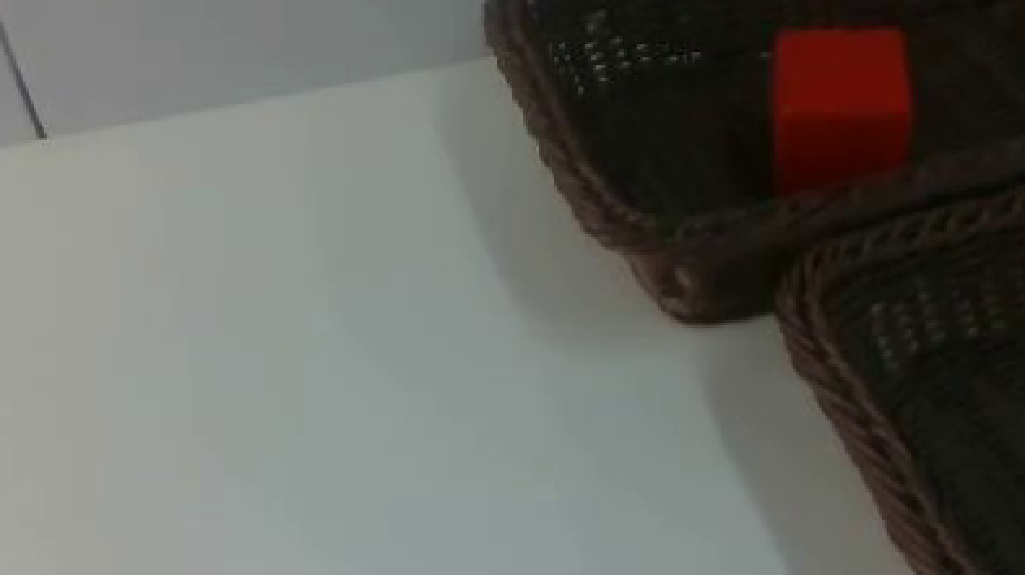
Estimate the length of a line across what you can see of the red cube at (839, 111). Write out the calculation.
Real size ≈ 5.1 cm
Edges: (773, 111), (911, 111)
Size in the image = 911 − 773 = 138 px
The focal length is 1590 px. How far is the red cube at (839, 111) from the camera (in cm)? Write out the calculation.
Depth = focal length × real size ÷ size in the image = 1590 × 5.1 ÷ 138 = 58.8 cm
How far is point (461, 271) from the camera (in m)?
0.656
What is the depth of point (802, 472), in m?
0.573
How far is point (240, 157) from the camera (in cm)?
71.5
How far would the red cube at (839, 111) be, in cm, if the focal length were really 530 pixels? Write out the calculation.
Depth = focal length × real size ÷ size in the image = 530 × 5.1 ÷ 138 = 19.6 cm
